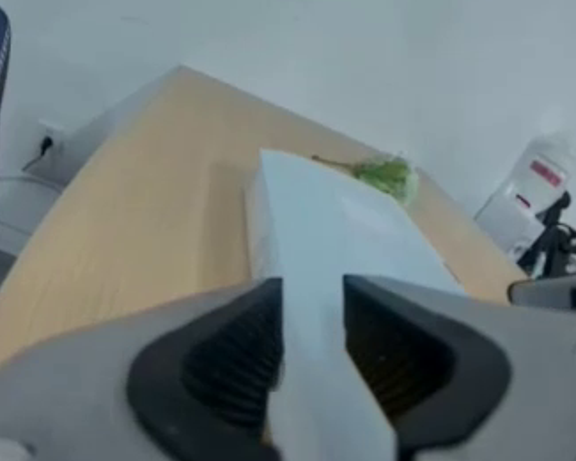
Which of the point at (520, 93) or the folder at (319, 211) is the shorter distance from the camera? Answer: the folder at (319, 211)
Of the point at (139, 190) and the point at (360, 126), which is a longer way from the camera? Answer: the point at (360, 126)
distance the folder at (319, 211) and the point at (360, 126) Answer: 66.0 cm
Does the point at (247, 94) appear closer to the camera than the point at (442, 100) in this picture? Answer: yes
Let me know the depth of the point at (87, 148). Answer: 69.2 cm
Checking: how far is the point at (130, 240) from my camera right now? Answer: 21.7 cm
